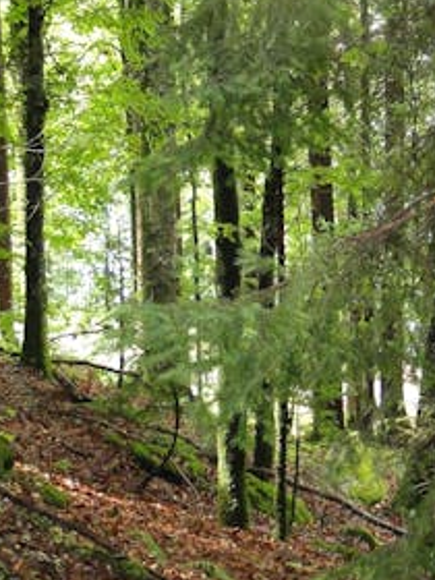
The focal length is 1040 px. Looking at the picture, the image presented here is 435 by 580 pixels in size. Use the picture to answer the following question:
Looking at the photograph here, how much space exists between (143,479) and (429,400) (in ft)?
25.3

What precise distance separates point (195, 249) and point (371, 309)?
307cm

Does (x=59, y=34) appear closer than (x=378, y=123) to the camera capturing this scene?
No

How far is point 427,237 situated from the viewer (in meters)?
4.44

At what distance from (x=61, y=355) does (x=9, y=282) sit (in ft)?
5.03

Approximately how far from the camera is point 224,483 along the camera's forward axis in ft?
36.5

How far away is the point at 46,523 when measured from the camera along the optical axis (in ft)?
27.1

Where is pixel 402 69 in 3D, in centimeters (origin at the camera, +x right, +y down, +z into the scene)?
(92, -109, 503)

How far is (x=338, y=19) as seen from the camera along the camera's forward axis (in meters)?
4.93

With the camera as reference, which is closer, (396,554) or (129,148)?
(396,554)

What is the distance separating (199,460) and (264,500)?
1.20 metres

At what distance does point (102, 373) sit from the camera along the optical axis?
1799 cm

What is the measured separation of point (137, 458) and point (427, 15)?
29.2 ft

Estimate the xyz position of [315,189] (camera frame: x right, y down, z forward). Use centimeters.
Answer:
(162, -166, 1700)

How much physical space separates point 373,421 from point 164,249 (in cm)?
810

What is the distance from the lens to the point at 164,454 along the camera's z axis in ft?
43.7

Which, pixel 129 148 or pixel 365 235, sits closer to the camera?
pixel 365 235

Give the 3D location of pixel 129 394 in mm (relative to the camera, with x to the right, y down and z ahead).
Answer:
(-1114, 1314, 13630)

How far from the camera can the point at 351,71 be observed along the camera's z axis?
5.35 m

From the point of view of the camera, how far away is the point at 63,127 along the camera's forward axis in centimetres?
1476

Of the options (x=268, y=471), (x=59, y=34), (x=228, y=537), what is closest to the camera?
(x=228, y=537)

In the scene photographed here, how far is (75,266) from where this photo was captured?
147ft

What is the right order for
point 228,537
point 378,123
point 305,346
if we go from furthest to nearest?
point 228,537
point 378,123
point 305,346
